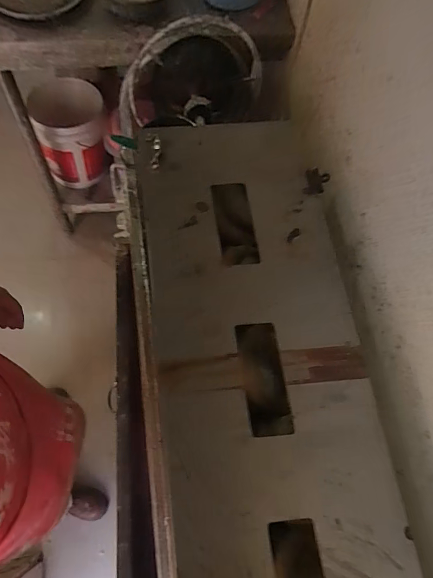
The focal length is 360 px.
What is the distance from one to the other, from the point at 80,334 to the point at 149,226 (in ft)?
3.371

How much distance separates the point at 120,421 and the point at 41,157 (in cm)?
100.2

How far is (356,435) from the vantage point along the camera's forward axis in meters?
0.462

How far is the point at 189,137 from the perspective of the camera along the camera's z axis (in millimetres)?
654

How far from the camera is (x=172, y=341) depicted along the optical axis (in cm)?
47.4

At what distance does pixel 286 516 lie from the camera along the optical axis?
399 millimetres

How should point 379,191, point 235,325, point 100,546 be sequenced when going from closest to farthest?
1. point 235,325
2. point 379,191
3. point 100,546

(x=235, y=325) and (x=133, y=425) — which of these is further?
(x=133, y=425)

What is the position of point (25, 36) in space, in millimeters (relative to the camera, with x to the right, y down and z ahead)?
(-410, -525, 806)

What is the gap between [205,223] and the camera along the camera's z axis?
57.9 centimetres

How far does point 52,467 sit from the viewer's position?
1.808 feet

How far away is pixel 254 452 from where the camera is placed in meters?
0.428

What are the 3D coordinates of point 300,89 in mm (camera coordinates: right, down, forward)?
(182, -444, 938)

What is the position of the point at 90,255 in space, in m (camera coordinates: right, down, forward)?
(-0.537, -0.133, 1.502)

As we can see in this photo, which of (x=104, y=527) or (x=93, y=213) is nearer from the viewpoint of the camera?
(x=104, y=527)

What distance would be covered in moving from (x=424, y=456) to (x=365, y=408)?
0.154 metres

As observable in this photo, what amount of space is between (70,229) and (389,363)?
1317 millimetres

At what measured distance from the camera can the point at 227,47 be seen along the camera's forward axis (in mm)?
884

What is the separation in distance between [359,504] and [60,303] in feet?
4.607

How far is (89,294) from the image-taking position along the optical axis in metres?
1.493

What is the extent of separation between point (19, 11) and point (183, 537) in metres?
1.052

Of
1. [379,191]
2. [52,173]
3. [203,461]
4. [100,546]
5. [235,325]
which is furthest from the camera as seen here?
[52,173]

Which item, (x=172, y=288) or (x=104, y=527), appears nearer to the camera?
(x=172, y=288)
